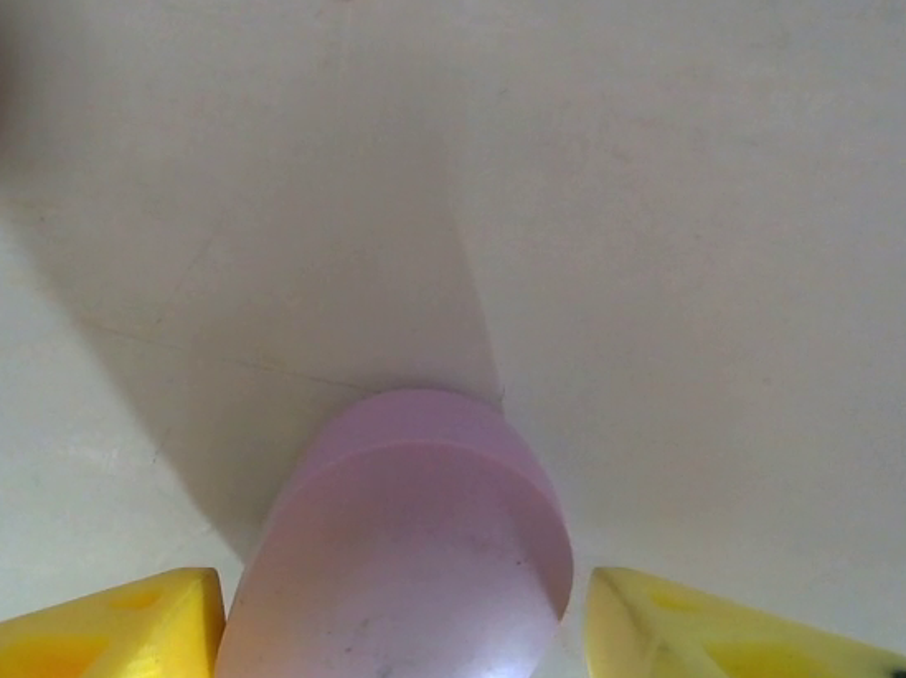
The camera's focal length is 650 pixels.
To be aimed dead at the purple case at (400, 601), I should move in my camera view up.
